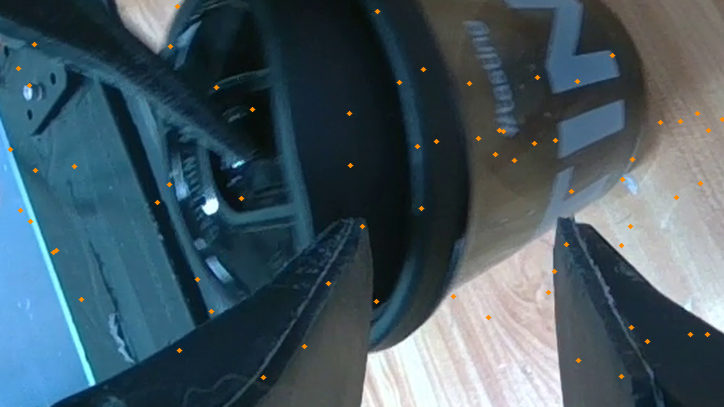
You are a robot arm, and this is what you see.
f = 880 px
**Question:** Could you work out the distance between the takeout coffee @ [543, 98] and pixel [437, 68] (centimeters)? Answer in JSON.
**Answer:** {"result_cm": 3.5}

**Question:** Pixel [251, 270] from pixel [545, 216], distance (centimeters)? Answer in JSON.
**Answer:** {"result_cm": 6.6}

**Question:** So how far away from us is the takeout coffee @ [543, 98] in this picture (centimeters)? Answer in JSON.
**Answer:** {"result_cm": 18.2}

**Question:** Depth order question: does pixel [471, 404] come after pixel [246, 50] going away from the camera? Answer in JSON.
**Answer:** {"result": true}

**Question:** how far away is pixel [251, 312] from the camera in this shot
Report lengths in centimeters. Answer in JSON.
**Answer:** {"result_cm": 10.4}

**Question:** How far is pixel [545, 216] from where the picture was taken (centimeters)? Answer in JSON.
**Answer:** {"result_cm": 19.7}

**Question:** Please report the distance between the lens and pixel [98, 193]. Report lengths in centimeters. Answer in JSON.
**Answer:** {"result_cm": 47.4}

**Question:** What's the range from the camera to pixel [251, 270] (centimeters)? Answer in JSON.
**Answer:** {"result_cm": 18.3}

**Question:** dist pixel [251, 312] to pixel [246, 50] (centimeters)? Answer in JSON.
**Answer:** {"result_cm": 7.9}

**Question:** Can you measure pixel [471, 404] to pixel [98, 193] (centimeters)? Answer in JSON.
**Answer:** {"result_cm": 25.5}

